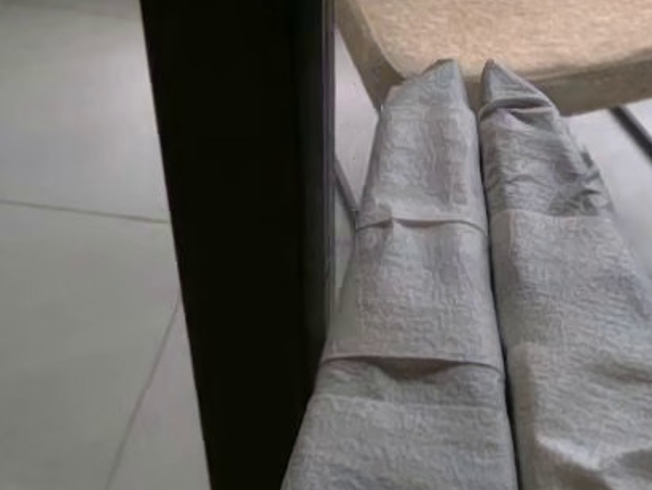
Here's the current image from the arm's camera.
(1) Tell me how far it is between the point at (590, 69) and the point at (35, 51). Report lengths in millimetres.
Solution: Looks like 1107 mm.
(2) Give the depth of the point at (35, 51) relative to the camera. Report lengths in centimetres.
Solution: Approximately 198.7 cm.
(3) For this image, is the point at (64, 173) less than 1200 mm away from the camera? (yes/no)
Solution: No
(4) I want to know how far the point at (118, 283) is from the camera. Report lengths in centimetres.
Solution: Approximately 162.0 cm.
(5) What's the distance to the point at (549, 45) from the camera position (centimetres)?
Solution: Estimated at 138.0 cm.
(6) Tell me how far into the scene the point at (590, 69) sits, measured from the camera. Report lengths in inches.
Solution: Around 53.3 in.
